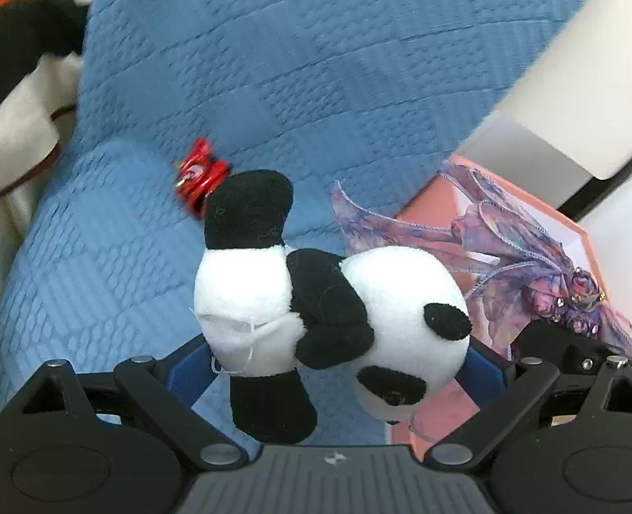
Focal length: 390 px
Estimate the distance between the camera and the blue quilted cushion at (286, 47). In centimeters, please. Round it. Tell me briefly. It's roughly 30 cm from the lens.
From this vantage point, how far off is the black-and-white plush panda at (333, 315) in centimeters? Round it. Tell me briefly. The black-and-white plush panda at (333, 315) sits about 11 cm away.
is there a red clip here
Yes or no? Yes
